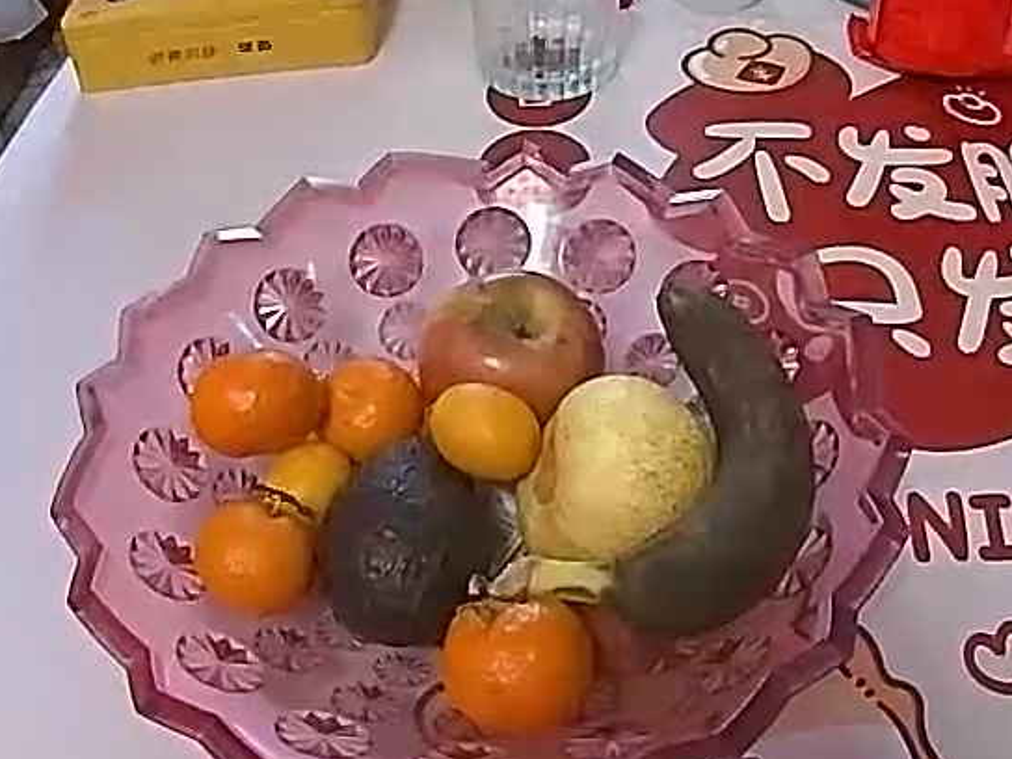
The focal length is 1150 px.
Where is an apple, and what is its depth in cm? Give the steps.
Pixel: (514, 341)
Endpoints: (424, 323), (605, 358)
Span in the image = √((605 - 424)² + (358 - 323)²) = 184 px
Actual span ≈ 6.5 cm
Depth = focal length · actual span / span in the image = 1150 · 6.5 / 184 = 40.6 cm
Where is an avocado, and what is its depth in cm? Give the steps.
Pixel: (412, 545)
Endpoints: (345, 625), (460, 470)
Span in the image = √((460 - 345)² + (625 - 470)²) = 193 px
Actual span ≈ 6.3 cm
Depth = focal length · actual span / span in the image = 1150 · 6.3 / 193 = 37.5 cm
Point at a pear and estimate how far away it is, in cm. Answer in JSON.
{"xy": [625, 462], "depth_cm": 34.9}
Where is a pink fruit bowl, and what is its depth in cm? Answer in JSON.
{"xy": [142, 527], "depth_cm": 36.1}
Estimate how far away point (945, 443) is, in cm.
44.4
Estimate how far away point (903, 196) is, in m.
0.537
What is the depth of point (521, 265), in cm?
45.1
